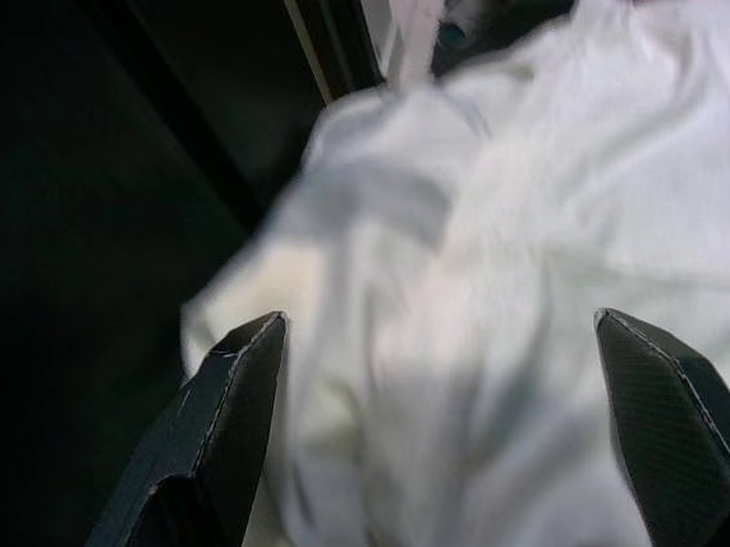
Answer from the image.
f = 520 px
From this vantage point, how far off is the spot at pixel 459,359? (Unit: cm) 11.5 centimetres from the camera.
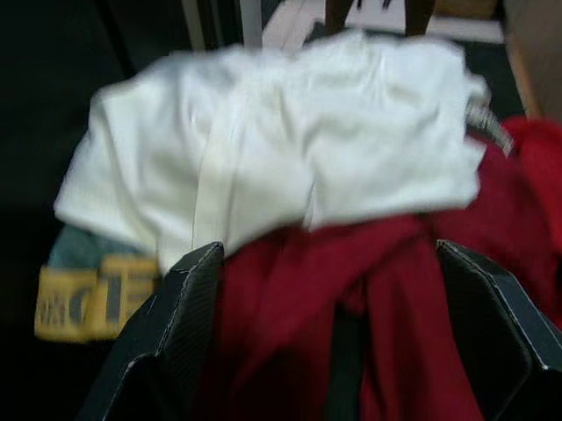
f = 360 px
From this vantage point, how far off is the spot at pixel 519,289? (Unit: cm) 7.8 centimetres from the camera.
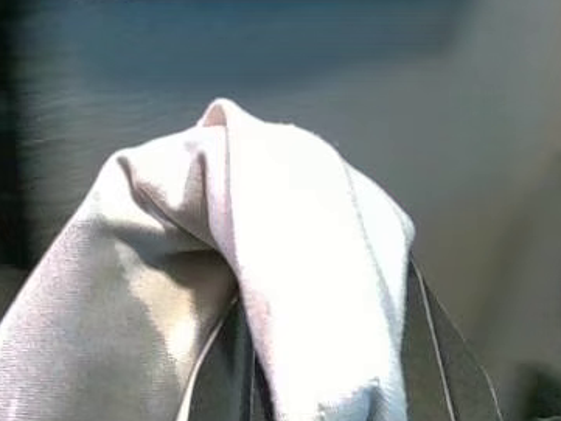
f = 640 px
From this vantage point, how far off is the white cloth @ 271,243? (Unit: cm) 7.8 centimetres from the camera.
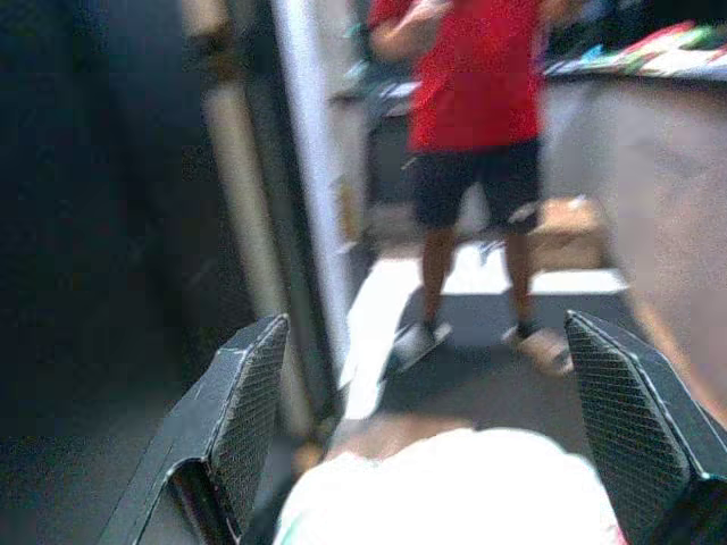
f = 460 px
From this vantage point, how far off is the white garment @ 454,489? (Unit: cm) 34.2 centimetres from the camera.
